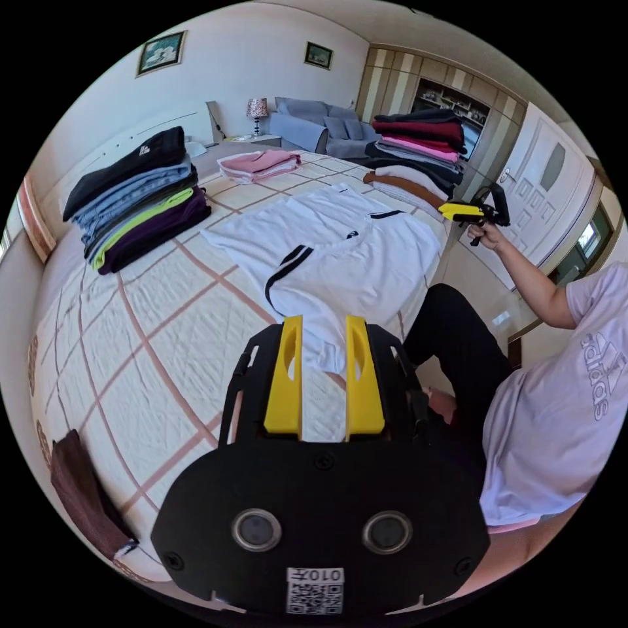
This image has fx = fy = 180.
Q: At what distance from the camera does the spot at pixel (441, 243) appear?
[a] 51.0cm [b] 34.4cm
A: a
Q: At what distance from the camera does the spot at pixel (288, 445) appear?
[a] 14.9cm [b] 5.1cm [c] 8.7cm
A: b
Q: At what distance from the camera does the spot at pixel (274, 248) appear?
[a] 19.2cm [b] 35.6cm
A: b
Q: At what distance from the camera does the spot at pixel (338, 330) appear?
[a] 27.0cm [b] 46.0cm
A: a
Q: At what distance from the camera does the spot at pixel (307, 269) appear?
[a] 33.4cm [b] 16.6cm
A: a
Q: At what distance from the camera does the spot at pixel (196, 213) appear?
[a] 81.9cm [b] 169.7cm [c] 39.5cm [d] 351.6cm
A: c
